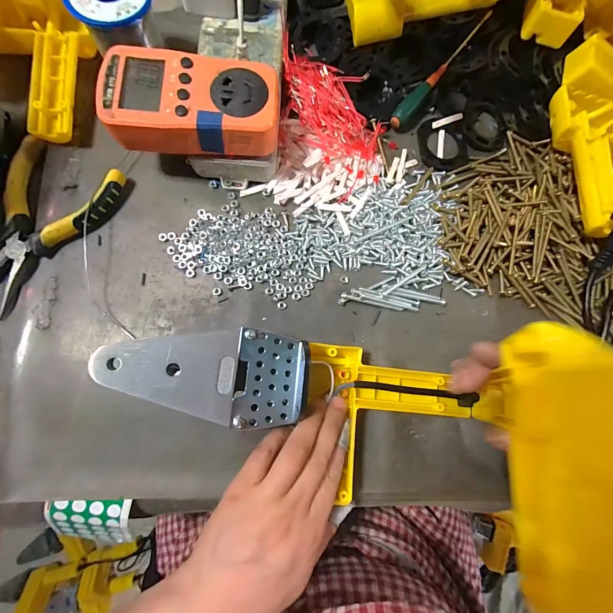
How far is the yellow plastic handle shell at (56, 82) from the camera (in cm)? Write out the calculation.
Endpoints: (51, 22), (43, 140)
True size ≈ 10.6 cm
Apparent size = √((51 - 43)² + (140 - 22)²) = 118 px
Focal length ≈ 300 px
Depth = focal length × true size / apparent size = 300 × 10.6 / 118 = 26.9 cm
